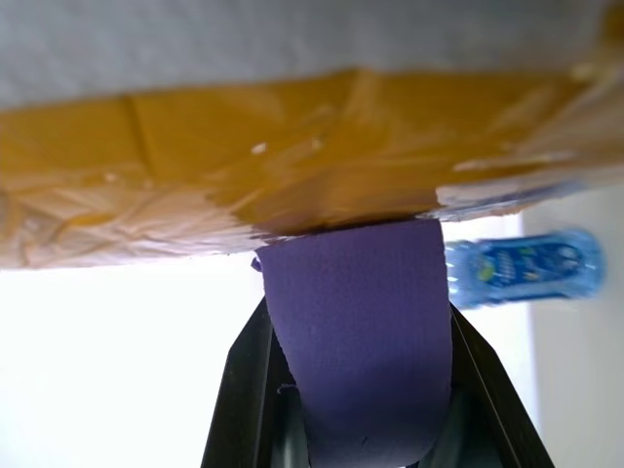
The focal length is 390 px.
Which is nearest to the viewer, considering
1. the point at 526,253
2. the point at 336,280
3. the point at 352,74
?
the point at 352,74

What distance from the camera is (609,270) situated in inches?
13.59

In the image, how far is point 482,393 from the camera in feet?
0.200

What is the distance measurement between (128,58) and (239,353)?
0.048 m

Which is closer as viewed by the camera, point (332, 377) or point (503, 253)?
point (332, 377)

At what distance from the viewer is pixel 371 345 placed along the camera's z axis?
2.37 inches

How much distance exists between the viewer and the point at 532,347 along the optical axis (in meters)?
0.486

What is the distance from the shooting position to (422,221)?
6.1cm

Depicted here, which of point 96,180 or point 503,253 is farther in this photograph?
point 503,253

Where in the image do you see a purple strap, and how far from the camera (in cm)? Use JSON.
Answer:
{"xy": [357, 350], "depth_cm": 6.0}

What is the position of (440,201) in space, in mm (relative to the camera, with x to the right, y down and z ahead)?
(21, -6, 62)

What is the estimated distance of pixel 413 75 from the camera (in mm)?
36

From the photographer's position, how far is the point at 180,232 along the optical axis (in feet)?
0.222

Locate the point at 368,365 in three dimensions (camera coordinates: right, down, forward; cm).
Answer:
(0.9, 2.0, 6.1)

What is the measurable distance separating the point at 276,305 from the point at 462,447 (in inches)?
1.52

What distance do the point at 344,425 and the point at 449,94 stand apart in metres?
0.053

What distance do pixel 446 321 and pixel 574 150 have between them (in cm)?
3.2

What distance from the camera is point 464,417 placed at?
0.207 ft

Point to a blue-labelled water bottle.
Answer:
(523,265)
